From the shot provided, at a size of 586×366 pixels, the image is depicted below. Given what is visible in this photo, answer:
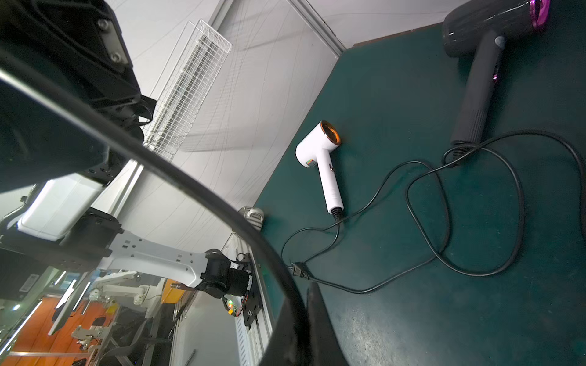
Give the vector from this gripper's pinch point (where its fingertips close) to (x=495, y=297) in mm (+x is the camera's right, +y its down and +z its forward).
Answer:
(215, 73, 132)

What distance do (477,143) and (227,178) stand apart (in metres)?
0.731

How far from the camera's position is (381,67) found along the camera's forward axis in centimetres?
57.1

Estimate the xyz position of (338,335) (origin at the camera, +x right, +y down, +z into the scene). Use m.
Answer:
(0.063, 0.245, 0.342)

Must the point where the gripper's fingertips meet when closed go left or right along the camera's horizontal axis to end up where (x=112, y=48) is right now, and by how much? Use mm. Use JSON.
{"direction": "left", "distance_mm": 140}

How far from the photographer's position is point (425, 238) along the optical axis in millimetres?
300

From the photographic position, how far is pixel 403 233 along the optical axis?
1.091 feet

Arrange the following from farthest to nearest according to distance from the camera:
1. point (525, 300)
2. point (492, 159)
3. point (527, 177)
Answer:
point (492, 159) > point (527, 177) > point (525, 300)

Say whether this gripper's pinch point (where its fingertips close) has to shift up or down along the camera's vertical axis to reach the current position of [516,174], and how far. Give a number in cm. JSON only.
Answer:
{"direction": "up", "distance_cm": 5.4}

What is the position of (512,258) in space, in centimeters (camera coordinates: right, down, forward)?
(23.3, 8.3, 22.6)

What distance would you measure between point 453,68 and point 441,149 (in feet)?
0.552

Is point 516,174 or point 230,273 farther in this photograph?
point 230,273

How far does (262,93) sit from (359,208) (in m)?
0.542

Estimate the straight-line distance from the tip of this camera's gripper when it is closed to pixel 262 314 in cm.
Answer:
49.9

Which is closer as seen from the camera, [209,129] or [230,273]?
[230,273]

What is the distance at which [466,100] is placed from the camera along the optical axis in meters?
0.308

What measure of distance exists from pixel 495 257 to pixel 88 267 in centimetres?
63.4

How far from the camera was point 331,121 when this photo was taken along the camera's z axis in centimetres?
65.6

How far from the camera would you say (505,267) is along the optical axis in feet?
0.748

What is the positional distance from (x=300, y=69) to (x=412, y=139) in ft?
1.757

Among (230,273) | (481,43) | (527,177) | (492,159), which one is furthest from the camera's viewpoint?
(230,273)

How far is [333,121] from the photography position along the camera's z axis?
641 mm

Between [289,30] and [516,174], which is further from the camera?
[289,30]

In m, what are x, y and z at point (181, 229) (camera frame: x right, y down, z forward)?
(-0.455, 0.183, 0.789)

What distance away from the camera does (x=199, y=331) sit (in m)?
0.729

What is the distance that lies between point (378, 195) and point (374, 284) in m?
0.148

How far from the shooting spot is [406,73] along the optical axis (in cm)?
48.2
